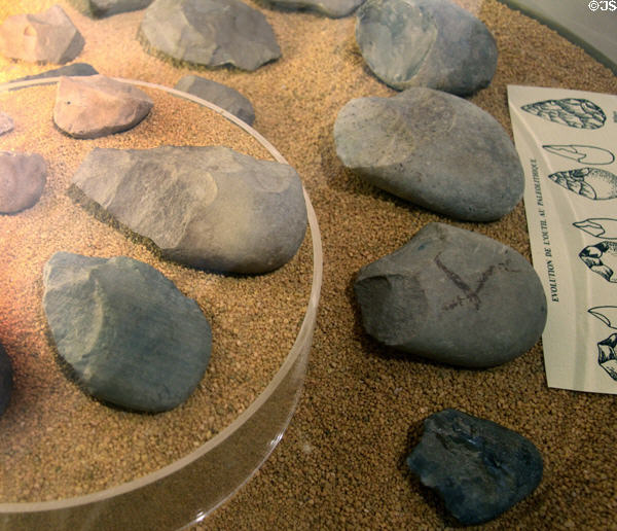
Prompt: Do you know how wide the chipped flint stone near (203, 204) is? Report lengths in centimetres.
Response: 7.4 centimetres

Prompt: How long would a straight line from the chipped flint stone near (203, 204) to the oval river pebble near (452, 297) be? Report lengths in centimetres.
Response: 16.9 centimetres

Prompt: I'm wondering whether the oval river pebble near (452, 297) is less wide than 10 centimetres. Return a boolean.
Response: true

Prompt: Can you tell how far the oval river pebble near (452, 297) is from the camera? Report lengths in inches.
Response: 21.9 inches

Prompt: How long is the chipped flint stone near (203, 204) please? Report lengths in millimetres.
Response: 143 millimetres

